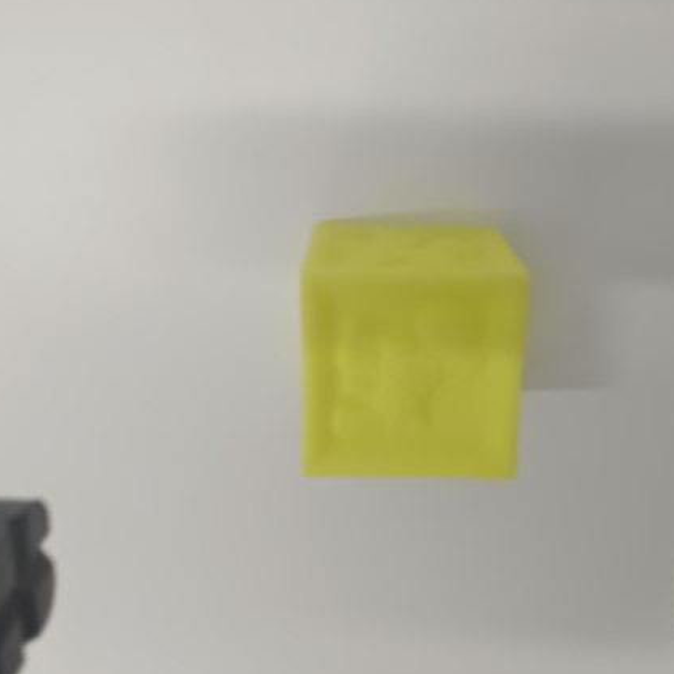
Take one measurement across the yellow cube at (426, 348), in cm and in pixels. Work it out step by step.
True size ≈ 5.3 cm
Opposite edges: (302, 346), (526, 350)
Apparent size = √((526 − 302)² + (350 − 346)²) = 224 px
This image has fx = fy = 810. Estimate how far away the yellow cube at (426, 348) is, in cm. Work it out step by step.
Distance from the camera = focal length × true size ÷ apparent size = 810 × 5.3 ÷ 224 = 19.2 cm
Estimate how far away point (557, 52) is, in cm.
22.1
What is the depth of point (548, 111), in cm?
22.6
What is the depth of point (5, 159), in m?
0.23
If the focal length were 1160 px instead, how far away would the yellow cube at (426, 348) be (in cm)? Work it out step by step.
Distance from the camera = focal length × true size ÷ apparent size = 1160 × 5.3 ÷ 224 = 27.4 cm
